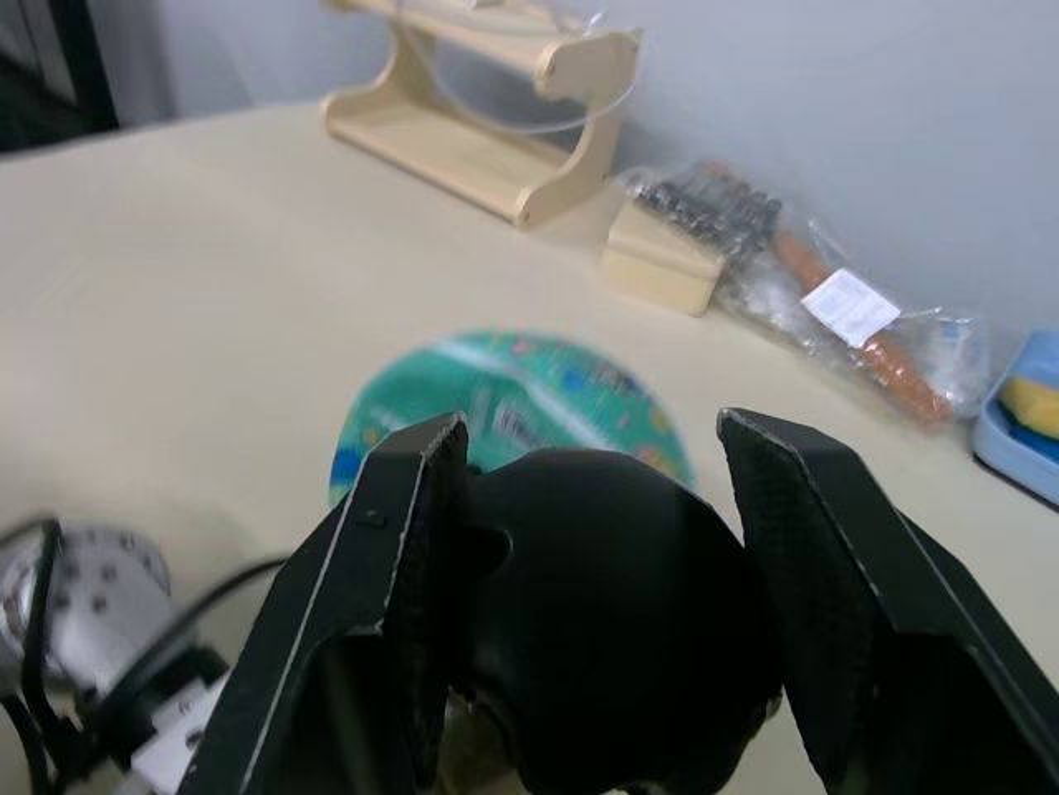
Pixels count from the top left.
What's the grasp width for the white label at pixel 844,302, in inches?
about 2.3 in
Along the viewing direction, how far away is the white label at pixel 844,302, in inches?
about 21.1 in
